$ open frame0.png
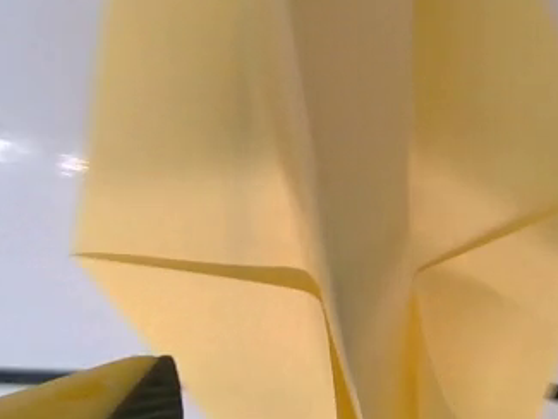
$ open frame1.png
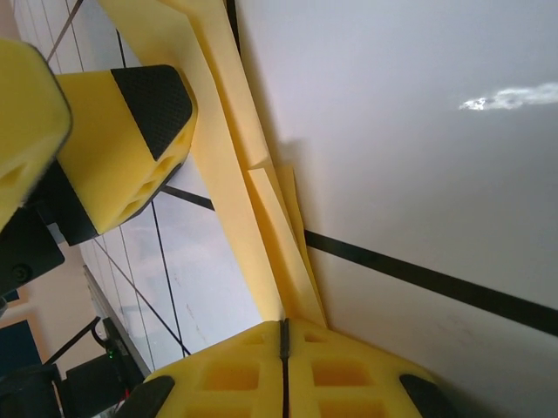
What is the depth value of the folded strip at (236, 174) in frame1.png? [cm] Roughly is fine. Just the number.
9
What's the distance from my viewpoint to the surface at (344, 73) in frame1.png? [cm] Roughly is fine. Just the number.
6
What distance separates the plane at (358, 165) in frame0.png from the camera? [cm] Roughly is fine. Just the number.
15
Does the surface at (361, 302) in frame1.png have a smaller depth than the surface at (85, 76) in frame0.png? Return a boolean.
true
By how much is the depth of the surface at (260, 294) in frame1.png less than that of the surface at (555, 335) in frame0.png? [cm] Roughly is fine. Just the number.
5
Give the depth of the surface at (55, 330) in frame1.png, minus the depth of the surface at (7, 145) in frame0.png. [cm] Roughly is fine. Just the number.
51
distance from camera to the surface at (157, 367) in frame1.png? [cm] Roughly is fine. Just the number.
30
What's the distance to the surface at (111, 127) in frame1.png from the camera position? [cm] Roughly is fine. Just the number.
10
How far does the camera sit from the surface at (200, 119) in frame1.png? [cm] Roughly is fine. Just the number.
10
